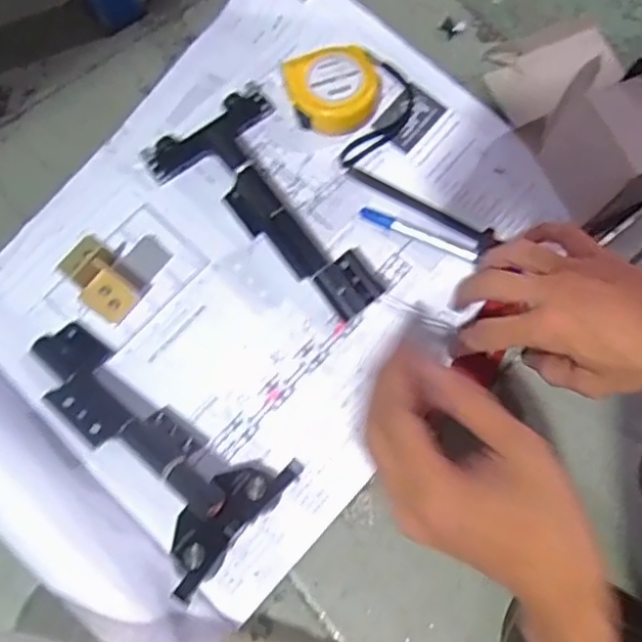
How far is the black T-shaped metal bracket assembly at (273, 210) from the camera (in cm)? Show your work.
Edges: (224, 103), (357, 314)
Real span ≈ 18.6 cm
Apparent span = √((357 - 224)² + (314 - 103)²) = 249 px
Focal length ≈ 670 px
Distance = focal length · real span / apparent span = 670 · 18.6 / 249 = 50.0 cm
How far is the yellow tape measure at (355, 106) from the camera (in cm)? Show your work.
Edges: (304, 53), (389, 141)
Real span ≈ 9.5 cm
Apparent span = √((389 - 304)² + (141 - 53)²) = 122 px
Distance = focal length · real span / apparent span = 670 · 9.5 / 122 = 52.2 cm
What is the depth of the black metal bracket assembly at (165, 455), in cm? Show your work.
Edges: (31, 346), (244, 527)
Real span ≈ 18.9 cm
Apparent span = √((244 - 31)² + (527 - 346)²) = 280 px
Distance = focal length · real span / apparent span = 670 · 18.9 / 280 = 45.2 cm
